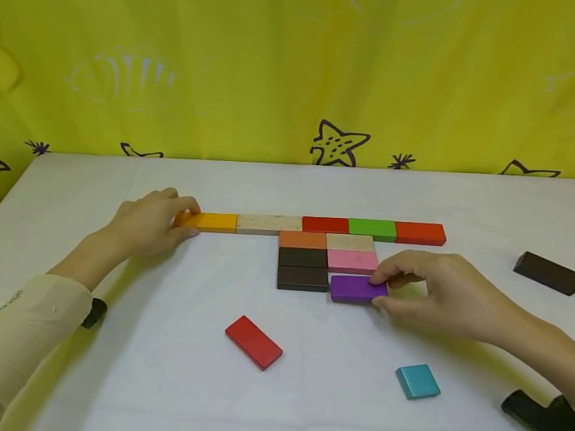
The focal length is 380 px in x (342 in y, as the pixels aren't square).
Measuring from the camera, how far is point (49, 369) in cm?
36.6

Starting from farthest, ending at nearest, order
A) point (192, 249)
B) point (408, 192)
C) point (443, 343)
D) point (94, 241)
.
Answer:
point (408, 192) → point (192, 249) → point (443, 343) → point (94, 241)

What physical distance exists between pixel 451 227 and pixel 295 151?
248mm

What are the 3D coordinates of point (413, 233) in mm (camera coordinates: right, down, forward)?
(161, 27, 524)

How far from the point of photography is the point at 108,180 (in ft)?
1.895

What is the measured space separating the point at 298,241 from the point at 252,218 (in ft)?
0.248

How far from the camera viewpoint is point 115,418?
352mm

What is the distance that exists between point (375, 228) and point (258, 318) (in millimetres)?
206

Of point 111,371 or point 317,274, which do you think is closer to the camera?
point 111,371

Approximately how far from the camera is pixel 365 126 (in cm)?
56.8

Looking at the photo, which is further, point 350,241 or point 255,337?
point 350,241

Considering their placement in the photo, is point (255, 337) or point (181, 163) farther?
point (181, 163)

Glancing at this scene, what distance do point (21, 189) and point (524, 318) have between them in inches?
25.87

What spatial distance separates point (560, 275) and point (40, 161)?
2.507ft

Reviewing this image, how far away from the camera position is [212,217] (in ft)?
1.709

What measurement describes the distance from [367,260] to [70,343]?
362mm

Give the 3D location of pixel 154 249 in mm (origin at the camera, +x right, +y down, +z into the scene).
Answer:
(-156, 45, 430)

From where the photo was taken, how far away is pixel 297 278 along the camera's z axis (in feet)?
1.539

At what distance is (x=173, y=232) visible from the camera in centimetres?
48.5

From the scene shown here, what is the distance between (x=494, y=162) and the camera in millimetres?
611

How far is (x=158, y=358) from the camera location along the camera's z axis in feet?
1.295

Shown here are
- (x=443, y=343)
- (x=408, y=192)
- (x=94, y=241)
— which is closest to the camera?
(x=94, y=241)

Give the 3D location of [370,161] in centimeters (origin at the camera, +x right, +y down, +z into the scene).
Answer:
(12.5, -9.3, 61.7)
